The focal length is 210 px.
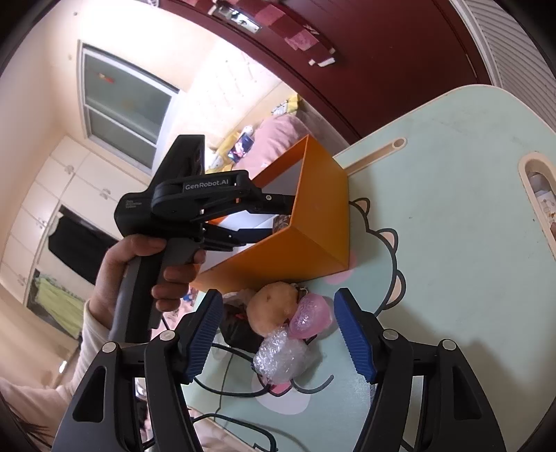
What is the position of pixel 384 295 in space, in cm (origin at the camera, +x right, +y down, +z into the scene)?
(7.4, 4.8, 13.0)

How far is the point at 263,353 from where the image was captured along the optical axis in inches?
5.60

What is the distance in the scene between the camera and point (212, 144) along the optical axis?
123.8cm

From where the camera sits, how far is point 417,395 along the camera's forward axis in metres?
0.071

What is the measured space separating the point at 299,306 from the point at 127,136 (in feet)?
6.278

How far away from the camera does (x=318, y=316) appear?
0.492 feet

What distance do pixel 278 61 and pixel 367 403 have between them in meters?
0.975

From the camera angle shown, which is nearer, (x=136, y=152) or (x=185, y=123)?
(x=185, y=123)

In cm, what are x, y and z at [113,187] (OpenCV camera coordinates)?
(-161.4, -39.8, 163.5)

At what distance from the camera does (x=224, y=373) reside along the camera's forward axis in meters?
0.210

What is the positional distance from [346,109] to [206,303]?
961 millimetres

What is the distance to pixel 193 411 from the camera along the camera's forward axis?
20.5 cm

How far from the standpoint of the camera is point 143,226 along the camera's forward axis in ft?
0.490

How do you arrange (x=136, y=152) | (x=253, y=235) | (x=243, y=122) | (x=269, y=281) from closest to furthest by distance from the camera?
(x=269, y=281), (x=253, y=235), (x=243, y=122), (x=136, y=152)

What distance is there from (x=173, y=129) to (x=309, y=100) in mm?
898

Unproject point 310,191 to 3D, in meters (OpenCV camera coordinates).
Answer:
(0.026, -0.027, 0.167)

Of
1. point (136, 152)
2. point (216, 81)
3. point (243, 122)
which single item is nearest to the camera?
point (216, 81)

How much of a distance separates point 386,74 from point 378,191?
75.7 centimetres

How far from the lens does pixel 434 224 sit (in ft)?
0.410

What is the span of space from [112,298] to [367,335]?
0.201 metres

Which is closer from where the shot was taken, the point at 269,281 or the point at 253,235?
the point at 269,281

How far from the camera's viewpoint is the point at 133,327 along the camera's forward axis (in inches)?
5.25

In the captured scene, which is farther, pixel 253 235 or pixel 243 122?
pixel 243 122
